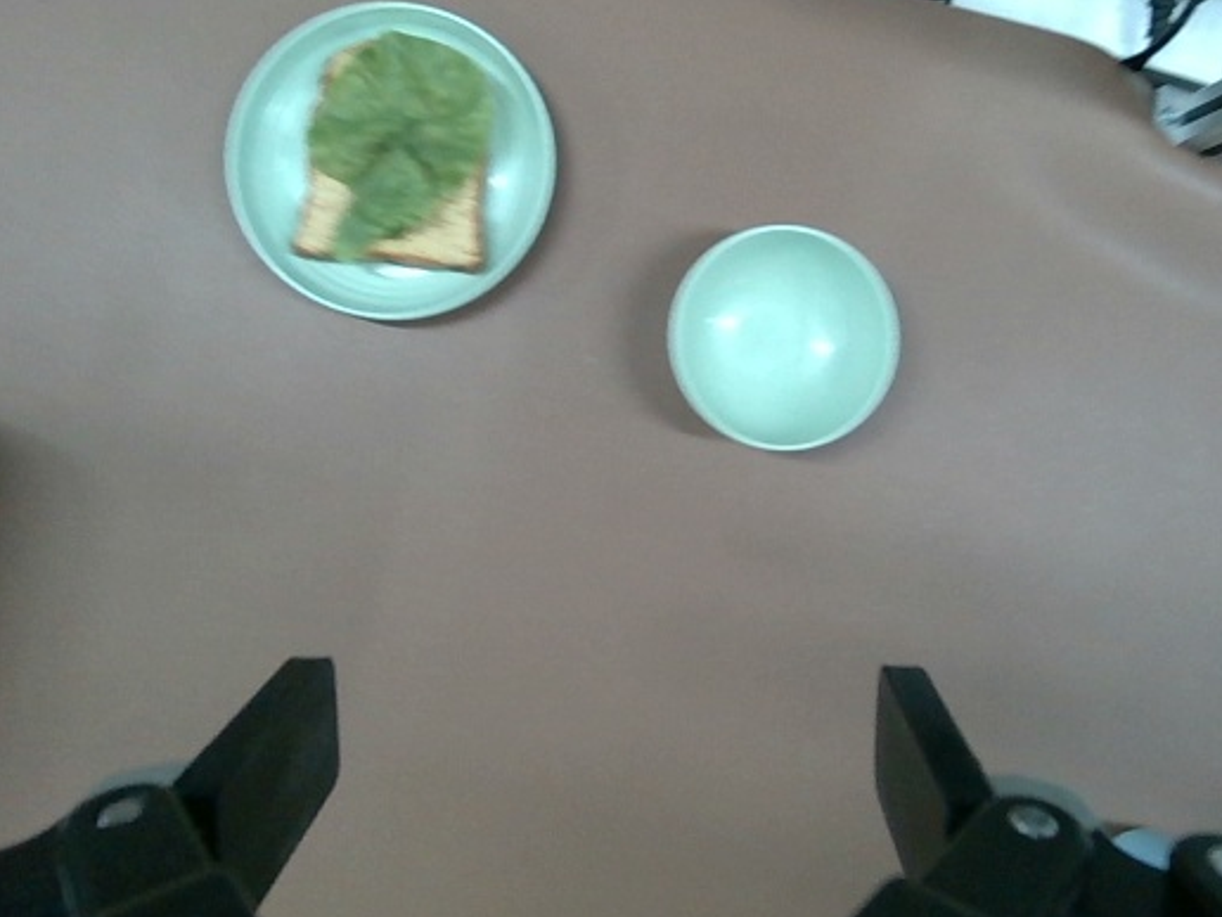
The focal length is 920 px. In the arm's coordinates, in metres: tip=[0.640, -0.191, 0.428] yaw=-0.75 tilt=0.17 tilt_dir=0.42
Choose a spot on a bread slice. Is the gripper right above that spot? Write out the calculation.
Bread slice: at (451, 240)
Going straight down, the gripper lands at: (606, 513)
Offset right in the image ≈ -0.095 m
Offset up in the image ≈ 0.172 m
Image right, in the arm's axes = (cos(yaw), sin(yaw)) = (cos(-0.75), sin(-0.75)) = (0.732, -0.682)
Image up, in the arm's axes = (-sin(yaw), cos(yaw)) = (0.682, 0.732)
Move = offset right × image right + offset up × image up = -0.095 × (0.732, -0.682) + 0.172 × (0.682, 0.732) = (0.048, 0.191) m
New position = tip + move = (0.640, -0.191) + (0.048, 0.191) = (0.688, 0.000) m
Distance to move = √(0.048² + 0.191²) = 0.197 m
Lined up (within 0.02 m)? 0.197 ≥ 0.02, so no
